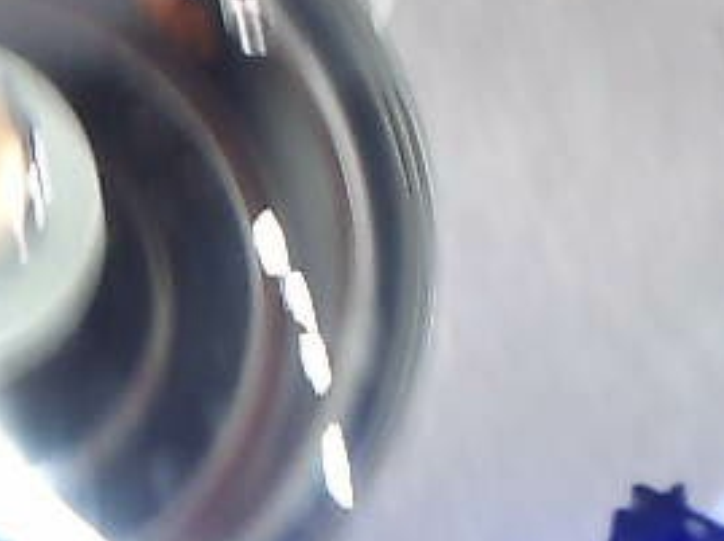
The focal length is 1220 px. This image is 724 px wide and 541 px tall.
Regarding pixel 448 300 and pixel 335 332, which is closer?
pixel 335 332

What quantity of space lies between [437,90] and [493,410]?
125 mm

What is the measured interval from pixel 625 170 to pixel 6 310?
30.6 cm

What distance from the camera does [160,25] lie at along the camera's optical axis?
13.74 inches

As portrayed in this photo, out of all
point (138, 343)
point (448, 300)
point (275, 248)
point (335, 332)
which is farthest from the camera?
point (448, 300)

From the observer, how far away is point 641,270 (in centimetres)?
48.9

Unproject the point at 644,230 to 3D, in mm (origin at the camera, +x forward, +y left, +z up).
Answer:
(493, -109, 16)

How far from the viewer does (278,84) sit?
33.5 centimetres

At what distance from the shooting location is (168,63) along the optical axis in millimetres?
361

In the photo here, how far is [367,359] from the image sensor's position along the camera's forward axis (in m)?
0.312

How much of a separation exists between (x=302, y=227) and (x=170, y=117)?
0.063m

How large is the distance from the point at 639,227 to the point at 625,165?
25 millimetres

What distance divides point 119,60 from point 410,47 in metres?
0.147

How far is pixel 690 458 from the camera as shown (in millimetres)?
479

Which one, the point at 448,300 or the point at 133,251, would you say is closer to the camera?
the point at 133,251

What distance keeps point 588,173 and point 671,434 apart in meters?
0.105

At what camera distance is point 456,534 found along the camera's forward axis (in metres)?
0.446

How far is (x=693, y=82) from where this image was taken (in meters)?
0.513

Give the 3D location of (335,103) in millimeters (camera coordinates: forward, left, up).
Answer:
(326, 7, 44)

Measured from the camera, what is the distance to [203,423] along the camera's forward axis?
36.6cm

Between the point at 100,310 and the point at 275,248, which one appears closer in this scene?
the point at 275,248

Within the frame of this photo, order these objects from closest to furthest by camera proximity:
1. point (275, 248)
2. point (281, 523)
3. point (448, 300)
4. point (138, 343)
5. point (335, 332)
1. point (281, 523)
2. point (335, 332)
3. point (275, 248)
4. point (138, 343)
5. point (448, 300)

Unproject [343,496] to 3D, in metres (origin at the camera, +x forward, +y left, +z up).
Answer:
(0.301, 0.005, -0.056)
